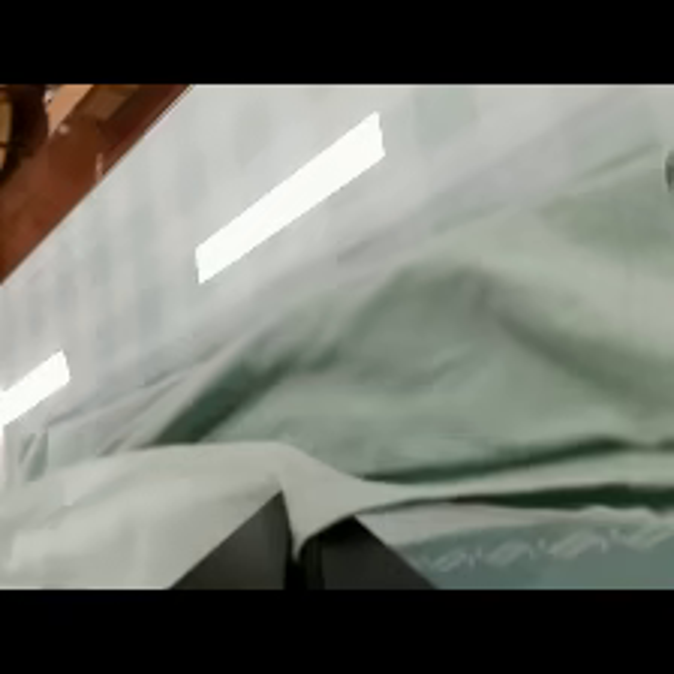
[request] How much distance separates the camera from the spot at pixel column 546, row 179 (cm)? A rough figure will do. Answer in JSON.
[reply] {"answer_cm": 32}
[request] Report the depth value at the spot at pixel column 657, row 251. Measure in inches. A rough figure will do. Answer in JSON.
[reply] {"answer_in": 11}
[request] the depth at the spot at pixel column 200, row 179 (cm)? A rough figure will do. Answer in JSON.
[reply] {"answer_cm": 53}
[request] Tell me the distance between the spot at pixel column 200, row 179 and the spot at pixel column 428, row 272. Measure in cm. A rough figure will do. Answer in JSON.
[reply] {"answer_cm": 24}
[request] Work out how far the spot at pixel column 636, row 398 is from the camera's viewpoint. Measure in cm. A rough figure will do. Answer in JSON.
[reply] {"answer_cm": 29}
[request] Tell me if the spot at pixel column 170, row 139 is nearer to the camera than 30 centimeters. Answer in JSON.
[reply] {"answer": false}
